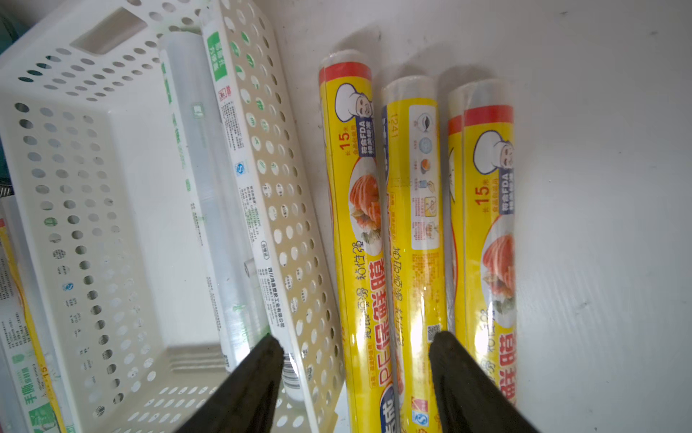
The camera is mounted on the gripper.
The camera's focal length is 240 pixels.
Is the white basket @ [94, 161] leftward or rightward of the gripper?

Left, that's it.

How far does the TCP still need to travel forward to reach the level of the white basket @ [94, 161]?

I'd say 8.0 in.

